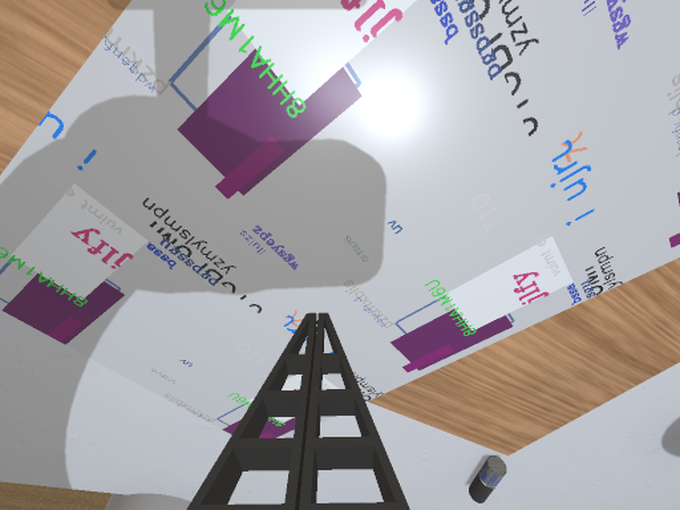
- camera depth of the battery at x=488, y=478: 0.242 meters
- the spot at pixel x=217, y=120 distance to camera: 0.111 meters
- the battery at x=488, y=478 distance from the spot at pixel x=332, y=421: 0.135 meters
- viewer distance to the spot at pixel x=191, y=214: 0.130 meters
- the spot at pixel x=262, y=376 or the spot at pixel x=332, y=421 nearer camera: the spot at pixel x=262, y=376
